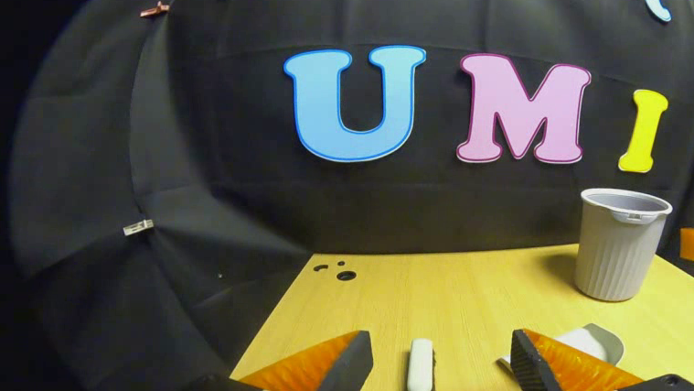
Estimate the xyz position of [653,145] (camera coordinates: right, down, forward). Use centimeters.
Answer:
(86.8, -19.0, 48.8)

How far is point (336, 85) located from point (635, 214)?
0.699m

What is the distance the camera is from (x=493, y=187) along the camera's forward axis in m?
0.672

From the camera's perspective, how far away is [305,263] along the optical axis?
92.0cm

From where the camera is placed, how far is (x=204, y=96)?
0.699m

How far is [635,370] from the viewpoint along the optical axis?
206 millimetres

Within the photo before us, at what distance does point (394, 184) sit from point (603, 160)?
589 millimetres

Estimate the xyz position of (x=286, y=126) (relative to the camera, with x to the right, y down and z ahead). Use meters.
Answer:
(-0.159, -0.191, 0.711)

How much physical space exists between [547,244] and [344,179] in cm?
63.5

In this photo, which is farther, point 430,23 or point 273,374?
point 430,23

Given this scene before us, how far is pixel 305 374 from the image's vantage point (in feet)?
0.332

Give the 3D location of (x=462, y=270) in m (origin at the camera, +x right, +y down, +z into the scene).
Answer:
(0.300, 0.231, 0.714)

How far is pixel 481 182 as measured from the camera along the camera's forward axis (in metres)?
0.676

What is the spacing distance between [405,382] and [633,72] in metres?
1.011

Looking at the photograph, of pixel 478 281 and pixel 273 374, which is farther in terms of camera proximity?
pixel 478 281

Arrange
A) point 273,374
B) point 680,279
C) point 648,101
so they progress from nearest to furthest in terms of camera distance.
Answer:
point 273,374
point 680,279
point 648,101

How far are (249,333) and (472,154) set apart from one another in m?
0.841

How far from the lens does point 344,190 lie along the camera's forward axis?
759 mm

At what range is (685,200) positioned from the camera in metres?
0.489

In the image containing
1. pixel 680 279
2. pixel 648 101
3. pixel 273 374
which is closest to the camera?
pixel 273 374

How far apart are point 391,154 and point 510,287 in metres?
0.469

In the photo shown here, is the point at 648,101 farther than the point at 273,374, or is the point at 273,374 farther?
the point at 648,101

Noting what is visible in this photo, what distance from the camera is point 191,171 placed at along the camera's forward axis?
0.808 meters
